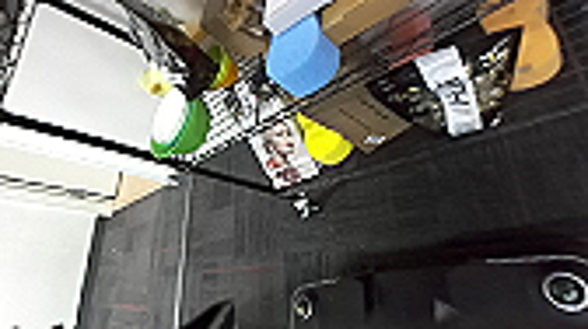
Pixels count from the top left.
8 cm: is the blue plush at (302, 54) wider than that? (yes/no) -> yes
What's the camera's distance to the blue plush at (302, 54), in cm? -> 46.2
